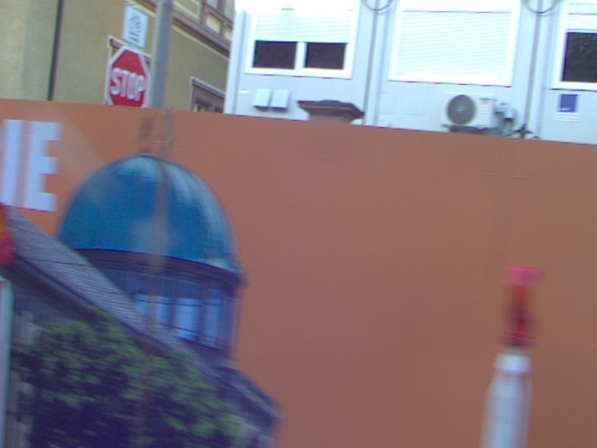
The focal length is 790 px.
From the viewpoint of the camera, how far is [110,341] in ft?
11.8

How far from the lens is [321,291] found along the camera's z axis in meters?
3.39

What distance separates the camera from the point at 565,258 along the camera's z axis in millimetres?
3162

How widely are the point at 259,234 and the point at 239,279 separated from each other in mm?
209

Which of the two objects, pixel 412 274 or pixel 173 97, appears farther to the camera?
pixel 173 97

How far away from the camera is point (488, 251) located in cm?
325

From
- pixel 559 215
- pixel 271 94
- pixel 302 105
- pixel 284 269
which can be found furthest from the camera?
pixel 271 94

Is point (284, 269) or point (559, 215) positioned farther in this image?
point (284, 269)

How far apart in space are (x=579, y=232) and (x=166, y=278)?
1.75 meters

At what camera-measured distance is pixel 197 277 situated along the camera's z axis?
11.5ft

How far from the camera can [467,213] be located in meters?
3.25

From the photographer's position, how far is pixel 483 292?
10.6ft

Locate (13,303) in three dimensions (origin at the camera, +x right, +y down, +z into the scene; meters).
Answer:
(-1.39, 0.37, 3.75)

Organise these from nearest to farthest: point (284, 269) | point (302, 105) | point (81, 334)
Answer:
point (284, 269) < point (81, 334) < point (302, 105)

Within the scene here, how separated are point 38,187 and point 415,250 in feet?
5.99

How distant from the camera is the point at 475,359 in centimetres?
324

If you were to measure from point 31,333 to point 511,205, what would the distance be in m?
2.28

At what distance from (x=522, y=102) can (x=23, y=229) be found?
9614 millimetres

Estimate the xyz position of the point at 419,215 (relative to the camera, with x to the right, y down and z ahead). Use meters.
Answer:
(0.49, -0.03, 3.27)

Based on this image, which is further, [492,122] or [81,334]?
[492,122]

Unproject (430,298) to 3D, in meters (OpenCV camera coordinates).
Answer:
(0.54, 0.30, 3.29)

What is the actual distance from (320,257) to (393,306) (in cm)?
37

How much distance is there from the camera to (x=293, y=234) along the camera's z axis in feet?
11.2
